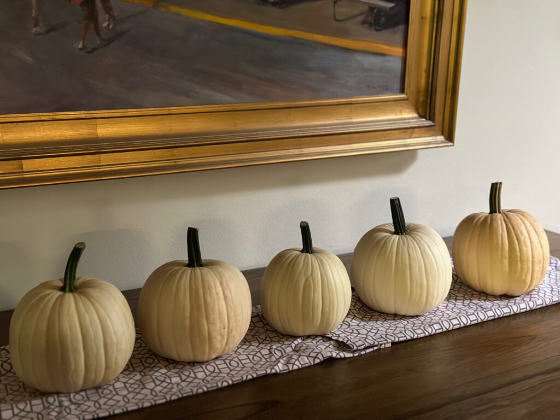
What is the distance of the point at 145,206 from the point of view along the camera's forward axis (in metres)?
0.93

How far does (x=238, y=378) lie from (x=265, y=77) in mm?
479

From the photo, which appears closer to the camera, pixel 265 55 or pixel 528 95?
pixel 265 55

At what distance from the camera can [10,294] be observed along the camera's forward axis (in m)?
0.88

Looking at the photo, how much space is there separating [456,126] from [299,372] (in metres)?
0.65

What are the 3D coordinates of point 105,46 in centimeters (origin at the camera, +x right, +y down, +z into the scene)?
(-25, -23, 82)

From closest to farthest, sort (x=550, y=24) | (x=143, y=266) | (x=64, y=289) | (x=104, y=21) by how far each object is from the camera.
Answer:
(x=64, y=289), (x=104, y=21), (x=143, y=266), (x=550, y=24)

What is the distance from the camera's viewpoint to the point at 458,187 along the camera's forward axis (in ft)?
3.96

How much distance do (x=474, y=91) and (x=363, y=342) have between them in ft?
2.04

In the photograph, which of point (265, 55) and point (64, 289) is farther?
point (265, 55)

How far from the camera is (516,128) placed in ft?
4.03

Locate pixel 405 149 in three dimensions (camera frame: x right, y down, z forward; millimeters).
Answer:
(232, -112, 1064)

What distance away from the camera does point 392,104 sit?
1.05 meters

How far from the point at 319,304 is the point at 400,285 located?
14 cm

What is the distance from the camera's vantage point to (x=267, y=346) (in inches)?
31.4

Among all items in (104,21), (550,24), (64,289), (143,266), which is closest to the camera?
(64,289)

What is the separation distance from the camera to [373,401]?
68 cm

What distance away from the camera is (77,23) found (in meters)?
0.79

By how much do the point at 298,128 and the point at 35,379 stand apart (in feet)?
1.81

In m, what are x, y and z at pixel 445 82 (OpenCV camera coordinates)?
(0.31, -0.24, 1.07)

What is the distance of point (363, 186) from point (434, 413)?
0.53 metres

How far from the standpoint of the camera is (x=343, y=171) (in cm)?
107

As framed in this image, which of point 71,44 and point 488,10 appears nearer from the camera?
point 71,44
